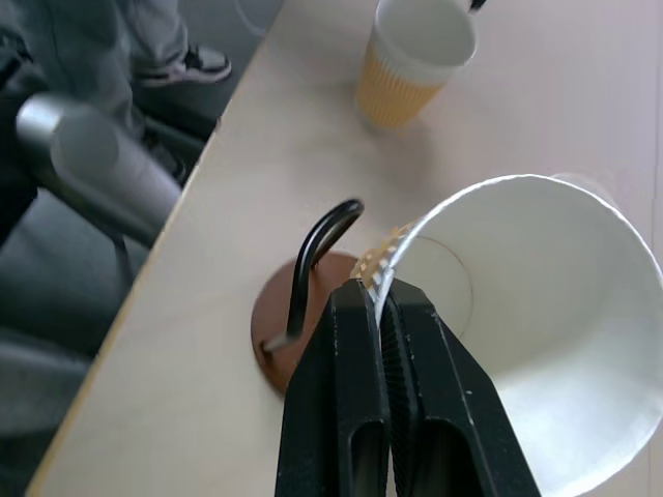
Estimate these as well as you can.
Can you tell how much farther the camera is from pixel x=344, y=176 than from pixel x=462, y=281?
17.0 centimeters
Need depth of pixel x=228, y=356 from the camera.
26.0 centimeters
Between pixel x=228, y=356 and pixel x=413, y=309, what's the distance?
21.0 centimeters
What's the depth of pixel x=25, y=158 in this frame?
36.0 centimeters
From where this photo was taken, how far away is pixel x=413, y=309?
7.4 centimeters
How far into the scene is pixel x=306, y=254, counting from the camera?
15.7 centimeters
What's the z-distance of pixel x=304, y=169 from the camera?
31.6 centimeters
